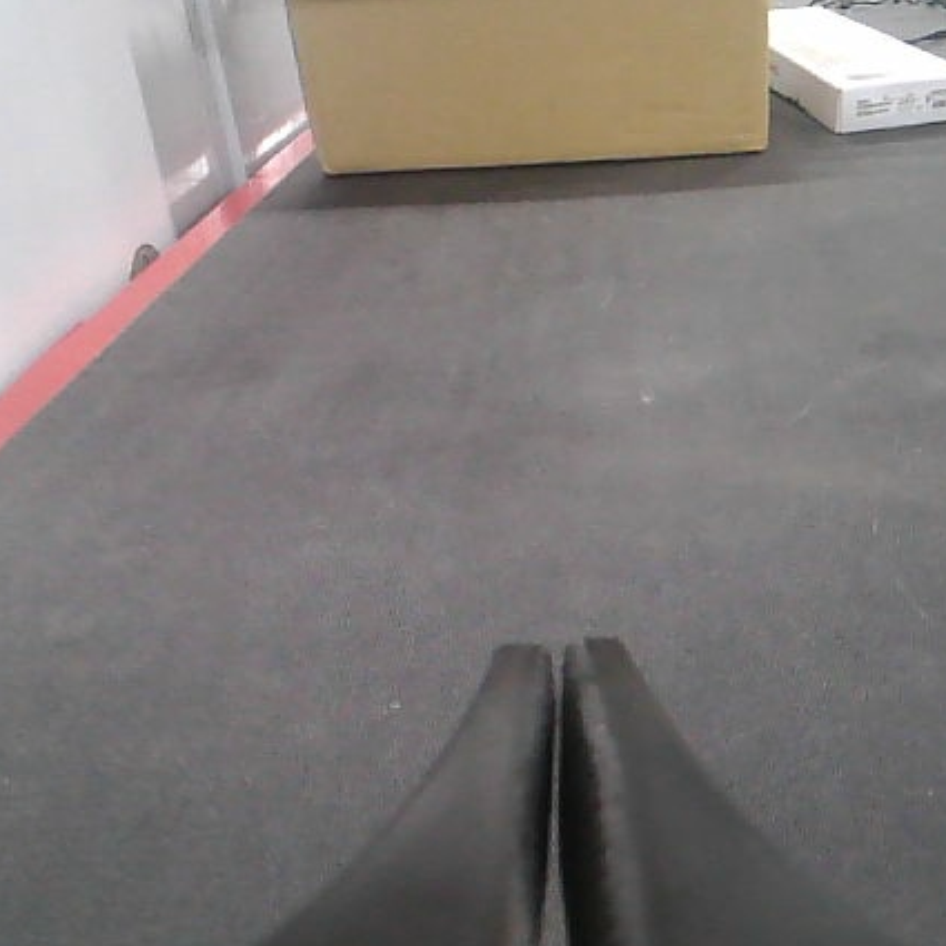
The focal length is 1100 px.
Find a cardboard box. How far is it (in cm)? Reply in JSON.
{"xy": [526, 56], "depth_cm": 106.8}
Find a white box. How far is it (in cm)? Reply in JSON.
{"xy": [869, 70], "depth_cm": 116.8}
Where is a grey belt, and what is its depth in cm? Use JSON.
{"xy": [606, 399], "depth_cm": 62.2}
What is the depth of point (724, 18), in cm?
103.5
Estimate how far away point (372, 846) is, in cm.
8.5
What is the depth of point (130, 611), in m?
0.475
